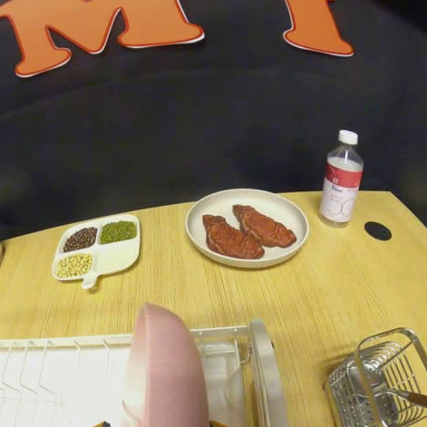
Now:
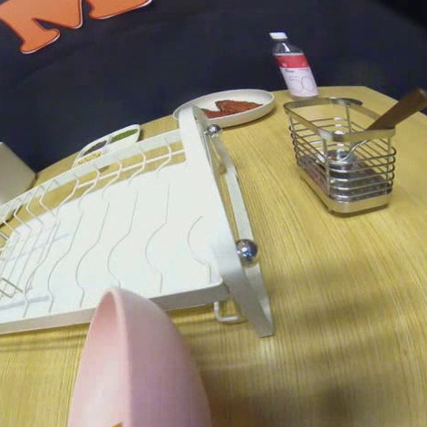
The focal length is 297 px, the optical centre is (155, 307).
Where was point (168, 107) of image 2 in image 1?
[176, 196]
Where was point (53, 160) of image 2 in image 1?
[24, 229]
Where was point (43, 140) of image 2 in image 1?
[16, 198]
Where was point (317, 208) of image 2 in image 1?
out of view
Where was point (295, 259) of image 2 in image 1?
out of view
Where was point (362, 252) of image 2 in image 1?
out of view
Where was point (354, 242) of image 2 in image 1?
out of view
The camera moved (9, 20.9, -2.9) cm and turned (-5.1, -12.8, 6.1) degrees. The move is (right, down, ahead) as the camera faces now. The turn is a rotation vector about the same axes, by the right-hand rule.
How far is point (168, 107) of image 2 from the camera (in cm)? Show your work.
In image 1: (176, 196)
Lens distortion: too large to triangulate
Depth by eye ≈ 54.9 cm
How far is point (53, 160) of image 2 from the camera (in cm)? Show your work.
In image 1: (24, 229)
Lens distortion: too large to triangulate
Depth by eye ≈ 71.0 cm
